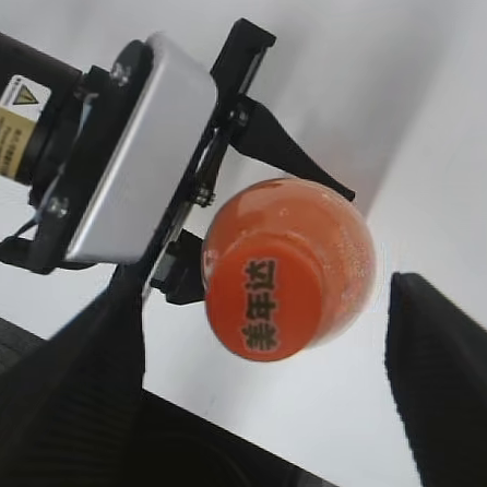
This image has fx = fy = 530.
Question: How far is the cap at pixel (264, 298) from the end effector fingertips? Reply in plain English.
Answer: It measures 0.006 meters.

